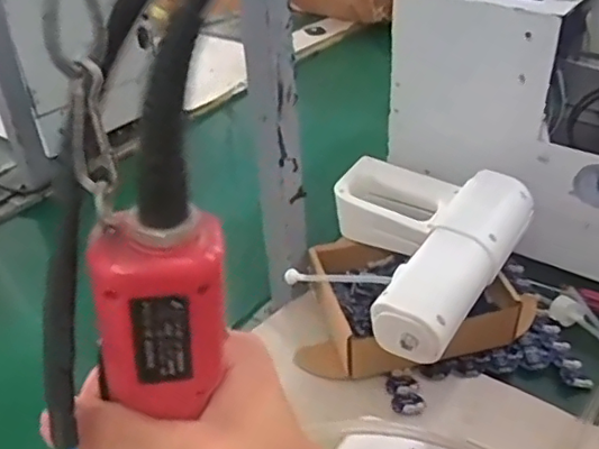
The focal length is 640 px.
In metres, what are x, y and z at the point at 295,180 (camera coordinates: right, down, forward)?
(-0.004, -0.041, 0.592)

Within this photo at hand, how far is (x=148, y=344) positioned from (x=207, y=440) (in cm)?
4.5

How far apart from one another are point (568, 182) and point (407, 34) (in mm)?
224

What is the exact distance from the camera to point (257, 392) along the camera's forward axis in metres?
0.246

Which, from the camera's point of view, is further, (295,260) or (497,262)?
(295,260)

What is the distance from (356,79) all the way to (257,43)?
0.889m

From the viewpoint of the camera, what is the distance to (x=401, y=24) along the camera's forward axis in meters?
0.644

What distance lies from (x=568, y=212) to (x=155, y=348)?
0.563 metres

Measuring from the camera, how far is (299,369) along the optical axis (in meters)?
0.591

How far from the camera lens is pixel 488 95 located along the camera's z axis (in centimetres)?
64.4

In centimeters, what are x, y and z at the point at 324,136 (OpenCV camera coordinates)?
(5.4, -19.1, 138.7)

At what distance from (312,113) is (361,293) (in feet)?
2.646

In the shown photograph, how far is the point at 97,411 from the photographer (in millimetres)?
223

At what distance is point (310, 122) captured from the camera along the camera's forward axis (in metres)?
1.380

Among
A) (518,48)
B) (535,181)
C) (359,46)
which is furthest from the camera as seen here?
(359,46)

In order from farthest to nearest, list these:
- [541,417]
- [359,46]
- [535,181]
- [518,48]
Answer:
[359,46]
[535,181]
[518,48]
[541,417]

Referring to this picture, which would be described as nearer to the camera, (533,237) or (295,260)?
(295,260)

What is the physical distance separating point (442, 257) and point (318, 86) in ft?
2.908

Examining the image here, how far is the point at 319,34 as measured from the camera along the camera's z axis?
1399 millimetres

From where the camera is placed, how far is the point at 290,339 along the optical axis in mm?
618

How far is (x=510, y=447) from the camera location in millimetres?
512

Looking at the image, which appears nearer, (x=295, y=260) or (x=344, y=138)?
(x=295, y=260)

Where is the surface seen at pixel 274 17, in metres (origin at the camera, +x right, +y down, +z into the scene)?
(-0.019, -0.161, 0.500)
